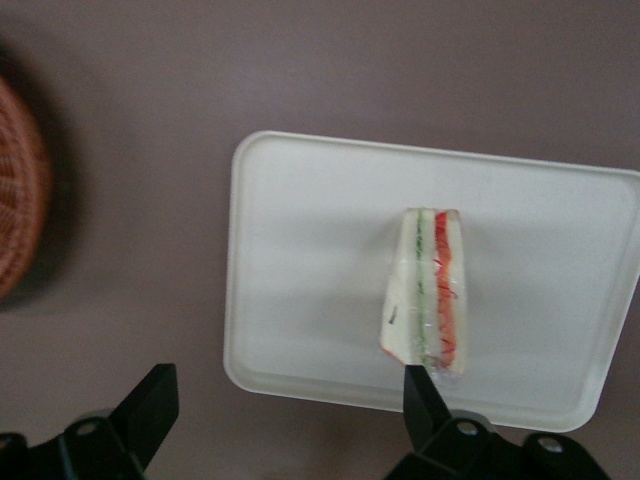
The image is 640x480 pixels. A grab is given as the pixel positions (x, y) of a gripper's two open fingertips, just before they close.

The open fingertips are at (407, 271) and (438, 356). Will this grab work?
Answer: No

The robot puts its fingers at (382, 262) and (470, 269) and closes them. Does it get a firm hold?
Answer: Yes

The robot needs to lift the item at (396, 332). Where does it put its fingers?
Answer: [[377, 288], [470, 292]]

